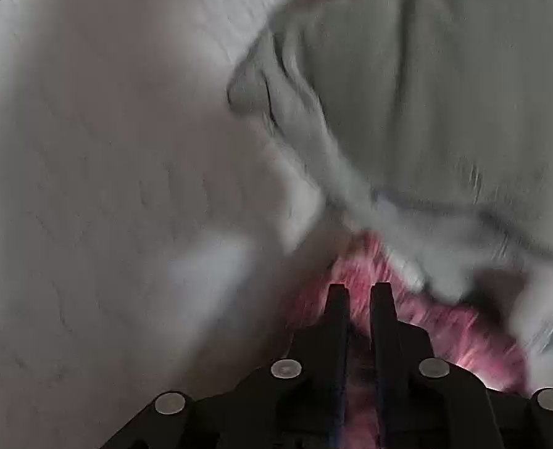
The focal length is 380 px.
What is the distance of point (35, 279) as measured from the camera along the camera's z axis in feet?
0.39

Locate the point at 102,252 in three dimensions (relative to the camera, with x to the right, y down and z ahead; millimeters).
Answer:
(-69, 12, 140)

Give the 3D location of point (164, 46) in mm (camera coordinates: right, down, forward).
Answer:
(-58, -84, 167)

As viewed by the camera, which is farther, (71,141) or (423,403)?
(71,141)

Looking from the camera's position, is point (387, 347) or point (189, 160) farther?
point (189, 160)

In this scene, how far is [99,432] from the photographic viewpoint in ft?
0.40

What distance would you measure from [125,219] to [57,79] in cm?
6.6

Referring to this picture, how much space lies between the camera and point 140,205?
0.15 m

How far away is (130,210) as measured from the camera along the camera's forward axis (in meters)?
0.15

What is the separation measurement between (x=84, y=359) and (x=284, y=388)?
3.60 inches

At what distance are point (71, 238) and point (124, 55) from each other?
0.281 ft

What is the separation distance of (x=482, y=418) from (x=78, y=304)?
0.13 metres

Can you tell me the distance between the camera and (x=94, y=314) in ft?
0.44

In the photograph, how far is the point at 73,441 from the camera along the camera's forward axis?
0.375 ft

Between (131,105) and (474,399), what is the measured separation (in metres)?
0.16

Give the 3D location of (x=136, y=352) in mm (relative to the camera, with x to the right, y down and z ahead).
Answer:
(-58, 52, 141)

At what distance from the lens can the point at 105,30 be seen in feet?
0.49

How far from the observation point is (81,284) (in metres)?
0.13

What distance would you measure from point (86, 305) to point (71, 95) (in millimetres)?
83

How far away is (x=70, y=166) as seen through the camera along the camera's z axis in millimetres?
135

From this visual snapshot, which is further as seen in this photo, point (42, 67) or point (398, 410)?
point (42, 67)
